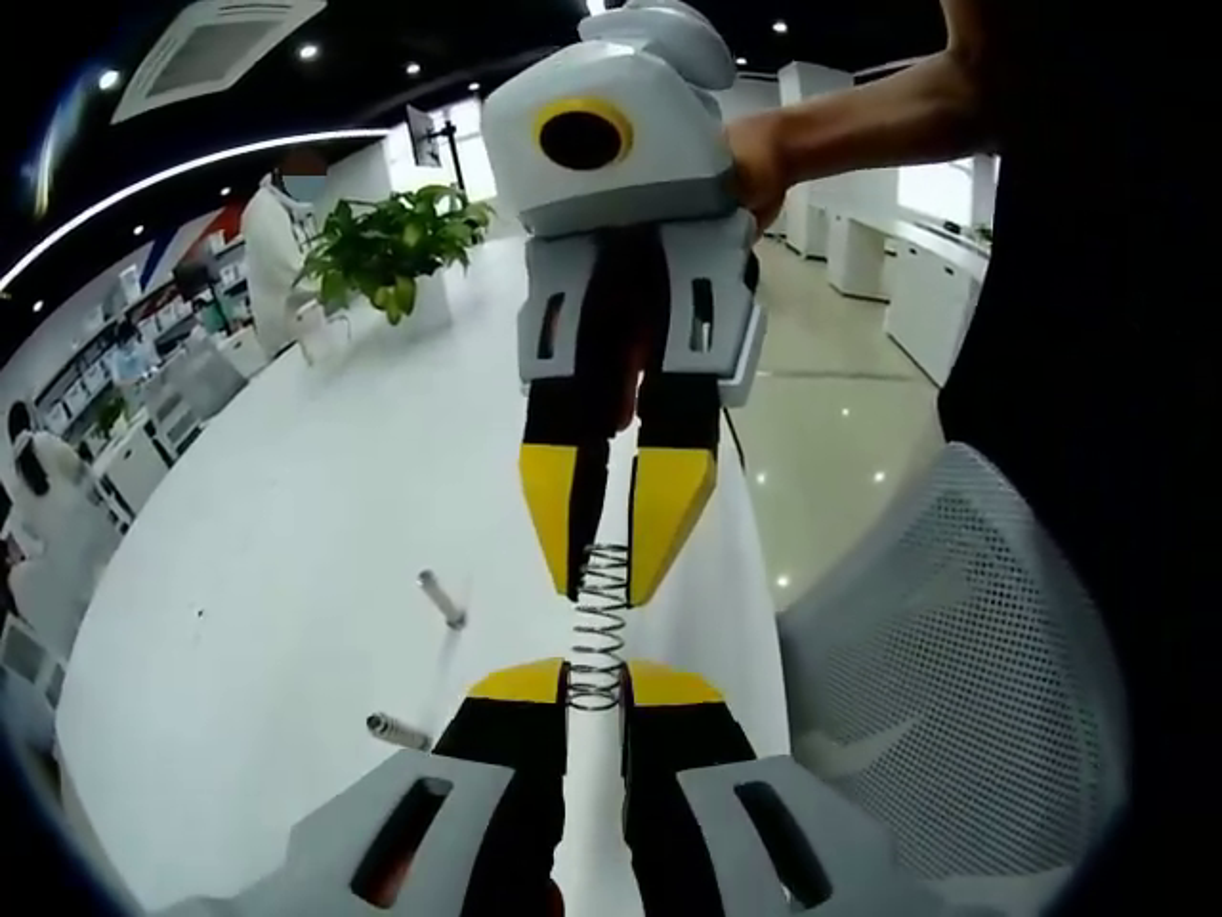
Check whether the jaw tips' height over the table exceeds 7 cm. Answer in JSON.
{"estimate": true}
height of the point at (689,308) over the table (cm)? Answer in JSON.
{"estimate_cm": 20.9}
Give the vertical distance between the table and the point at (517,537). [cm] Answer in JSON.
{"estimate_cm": 0.0}
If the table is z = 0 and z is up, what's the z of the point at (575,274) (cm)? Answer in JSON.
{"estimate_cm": 21.7}
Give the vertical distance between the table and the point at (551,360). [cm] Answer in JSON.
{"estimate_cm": 19.4}
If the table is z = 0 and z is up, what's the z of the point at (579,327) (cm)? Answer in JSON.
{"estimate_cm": 20.2}
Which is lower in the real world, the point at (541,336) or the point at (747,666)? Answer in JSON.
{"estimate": "point at (747,666)"}
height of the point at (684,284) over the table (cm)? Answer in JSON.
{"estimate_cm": 21.5}
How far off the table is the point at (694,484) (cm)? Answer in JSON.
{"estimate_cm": 17.6}
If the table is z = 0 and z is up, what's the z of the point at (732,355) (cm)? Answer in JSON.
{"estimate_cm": 20.0}
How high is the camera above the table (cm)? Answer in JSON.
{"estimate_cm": 25.3}
